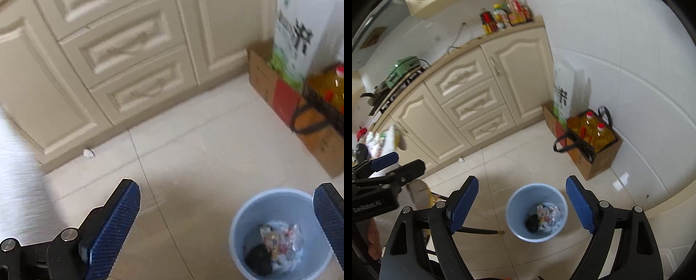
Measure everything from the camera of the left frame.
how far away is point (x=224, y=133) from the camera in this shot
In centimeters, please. It's 90.5 cm away.
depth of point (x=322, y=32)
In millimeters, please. It's about 498 mm away.
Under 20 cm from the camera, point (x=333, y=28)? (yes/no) no
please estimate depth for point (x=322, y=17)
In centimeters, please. Roughly 47.5 cm.
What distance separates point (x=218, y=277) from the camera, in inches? Approximately 25.4 in.
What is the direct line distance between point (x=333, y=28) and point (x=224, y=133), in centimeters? About 53.4 cm apart.
